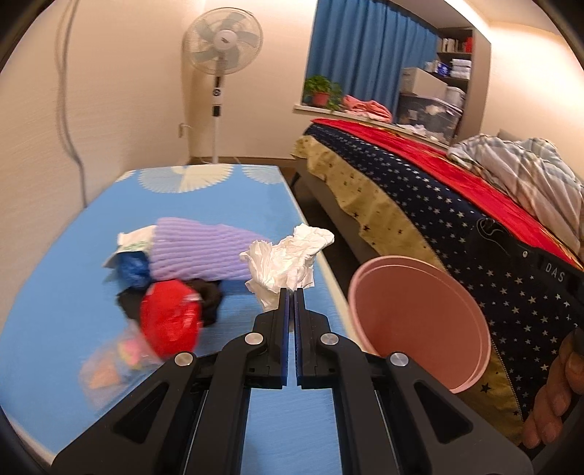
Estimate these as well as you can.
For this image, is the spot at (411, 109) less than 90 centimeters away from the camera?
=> nope
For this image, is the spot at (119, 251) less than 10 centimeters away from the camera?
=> nope
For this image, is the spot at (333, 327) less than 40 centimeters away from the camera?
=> yep
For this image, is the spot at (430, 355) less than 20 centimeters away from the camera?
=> nope
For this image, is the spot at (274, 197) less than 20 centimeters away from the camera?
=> nope
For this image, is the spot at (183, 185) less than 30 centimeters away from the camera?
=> nope
